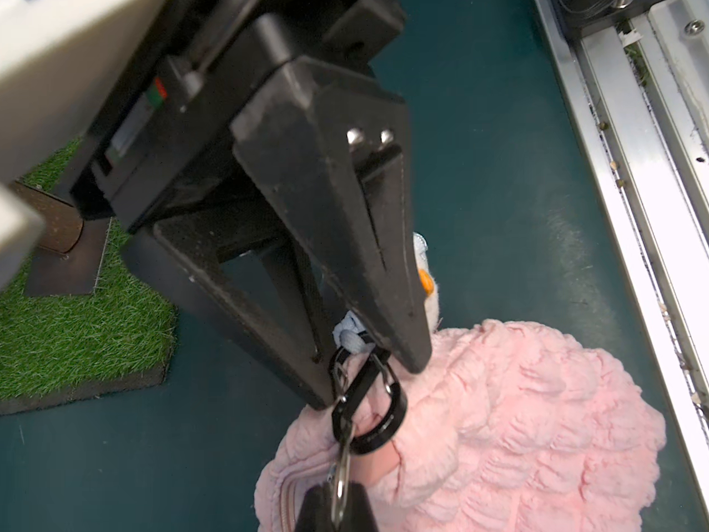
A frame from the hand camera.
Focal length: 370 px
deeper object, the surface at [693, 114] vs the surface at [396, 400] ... surface at [693, 114]
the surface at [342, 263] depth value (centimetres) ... 10
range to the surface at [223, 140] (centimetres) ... 9
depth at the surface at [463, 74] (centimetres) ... 31
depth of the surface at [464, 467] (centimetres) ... 13
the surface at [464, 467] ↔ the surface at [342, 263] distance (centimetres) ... 8
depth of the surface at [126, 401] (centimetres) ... 34
